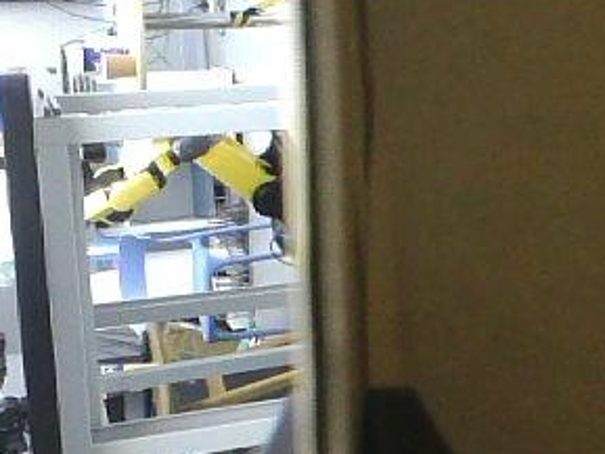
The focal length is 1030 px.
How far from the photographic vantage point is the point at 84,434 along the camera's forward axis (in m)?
1.778

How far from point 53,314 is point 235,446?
0.490 metres

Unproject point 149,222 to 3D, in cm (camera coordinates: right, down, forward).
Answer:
(-69.5, -2.0, 475.2)

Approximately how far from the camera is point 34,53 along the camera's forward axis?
537.6 cm

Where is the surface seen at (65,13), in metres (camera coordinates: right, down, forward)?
(-1.223, -1.110, 5.399)

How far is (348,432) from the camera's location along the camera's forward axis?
0.342 ft

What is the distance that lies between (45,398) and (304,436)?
5.535 ft

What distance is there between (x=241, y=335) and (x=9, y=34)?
210.0 centimetres

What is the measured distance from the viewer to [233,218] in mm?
4728

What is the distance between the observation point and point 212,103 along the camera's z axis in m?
1.899

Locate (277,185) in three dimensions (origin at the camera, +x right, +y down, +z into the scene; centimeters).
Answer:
(-8.7, -14.6, 358.5)

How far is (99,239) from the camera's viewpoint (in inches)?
174.23

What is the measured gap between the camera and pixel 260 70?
4914 mm

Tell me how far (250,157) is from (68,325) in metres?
1.997

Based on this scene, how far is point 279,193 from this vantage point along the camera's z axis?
358.7 centimetres

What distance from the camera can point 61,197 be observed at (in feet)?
5.556
